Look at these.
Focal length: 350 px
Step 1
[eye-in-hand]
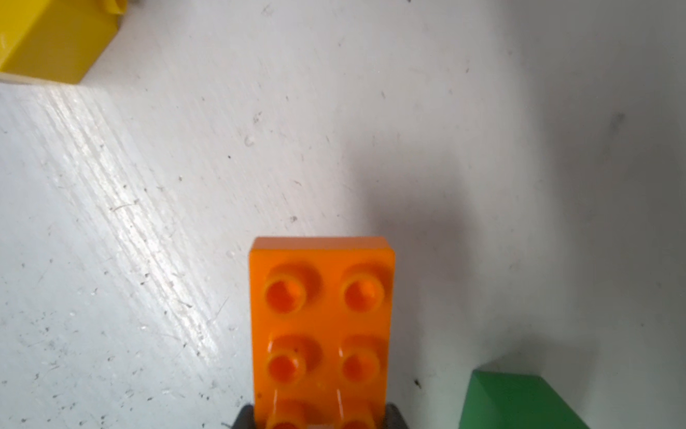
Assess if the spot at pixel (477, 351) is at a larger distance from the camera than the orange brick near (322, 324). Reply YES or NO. YES.
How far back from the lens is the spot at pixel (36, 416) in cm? Roughly 12.7 centimetres.
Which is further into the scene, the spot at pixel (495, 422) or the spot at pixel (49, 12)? The spot at pixel (495, 422) sits farther back.
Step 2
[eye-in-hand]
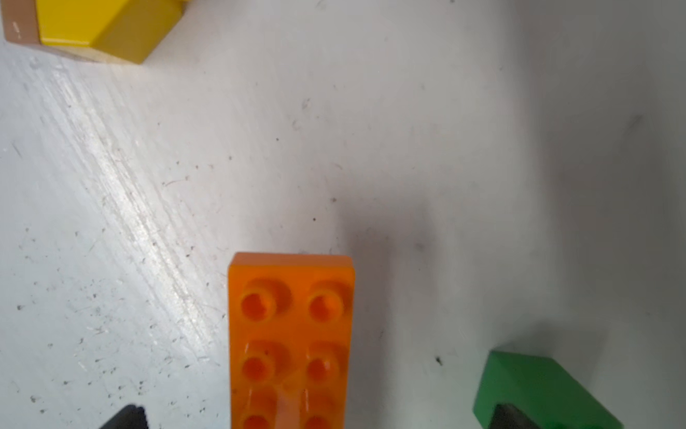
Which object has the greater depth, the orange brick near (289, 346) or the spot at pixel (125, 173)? The spot at pixel (125, 173) is further away.
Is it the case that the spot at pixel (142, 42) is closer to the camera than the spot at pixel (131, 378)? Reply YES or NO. YES.
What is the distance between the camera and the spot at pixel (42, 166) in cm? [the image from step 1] It's roughly 10.4 centimetres from the lens.
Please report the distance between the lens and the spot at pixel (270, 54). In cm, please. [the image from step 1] Roughly 10.4 centimetres.
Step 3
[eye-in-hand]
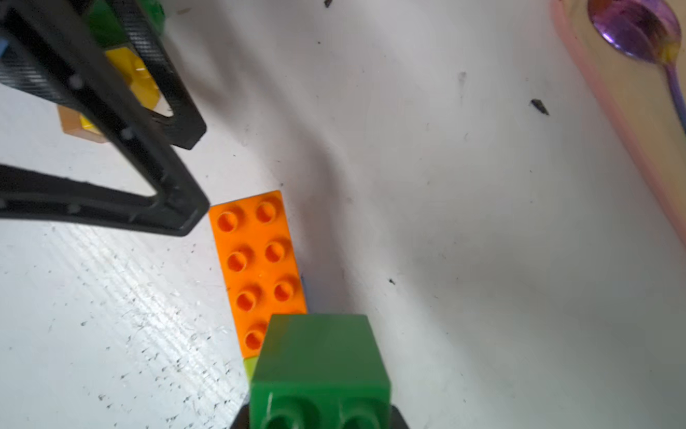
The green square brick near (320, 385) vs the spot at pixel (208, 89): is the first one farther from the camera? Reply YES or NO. NO.
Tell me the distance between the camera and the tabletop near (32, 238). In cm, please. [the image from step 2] 12.9 centimetres from the camera.
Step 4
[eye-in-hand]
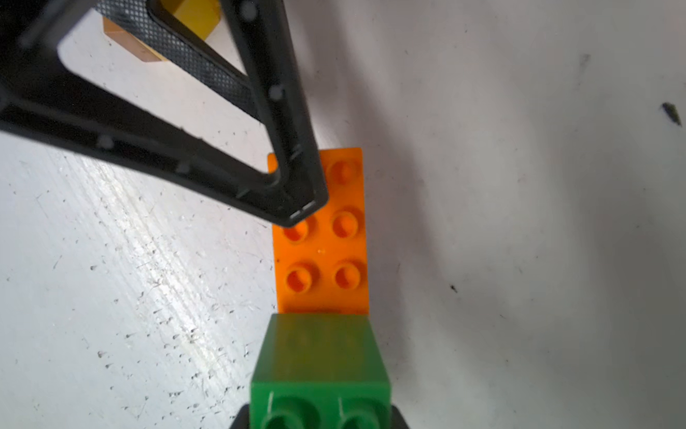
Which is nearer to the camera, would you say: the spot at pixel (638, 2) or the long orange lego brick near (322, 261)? Pretty sure it's the long orange lego brick near (322, 261).
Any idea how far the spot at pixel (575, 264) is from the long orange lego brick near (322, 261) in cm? Roughly 15.0 centimetres in a straight line.
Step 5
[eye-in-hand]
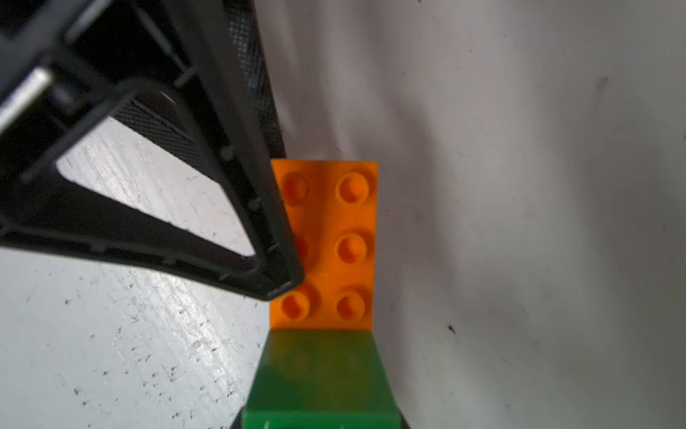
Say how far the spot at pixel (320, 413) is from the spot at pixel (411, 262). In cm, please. I get 9.4 centimetres.
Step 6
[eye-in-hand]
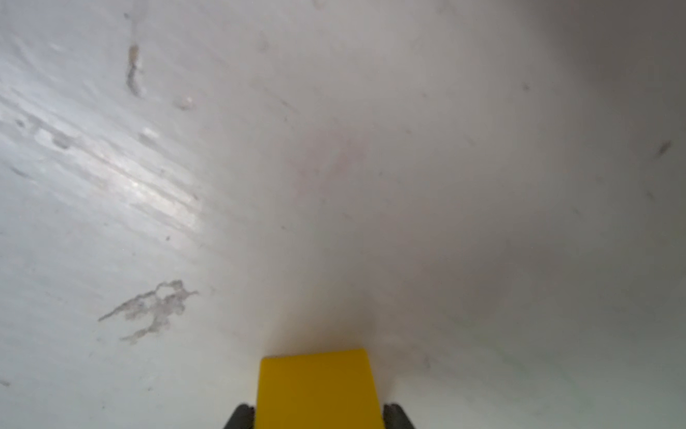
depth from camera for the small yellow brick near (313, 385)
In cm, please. That's 9.2 centimetres.
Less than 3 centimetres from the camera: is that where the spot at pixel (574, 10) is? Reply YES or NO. NO.
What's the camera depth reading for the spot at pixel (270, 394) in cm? 8.9 centimetres, roughly.
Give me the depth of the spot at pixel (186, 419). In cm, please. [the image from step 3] Around 20.2 centimetres.
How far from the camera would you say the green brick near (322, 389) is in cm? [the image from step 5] It's roughly 7.3 centimetres from the lens.
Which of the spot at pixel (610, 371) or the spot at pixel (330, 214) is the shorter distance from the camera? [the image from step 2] Going with the spot at pixel (330, 214).
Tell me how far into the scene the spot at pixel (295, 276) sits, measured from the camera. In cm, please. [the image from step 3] Approximately 14.8 centimetres.
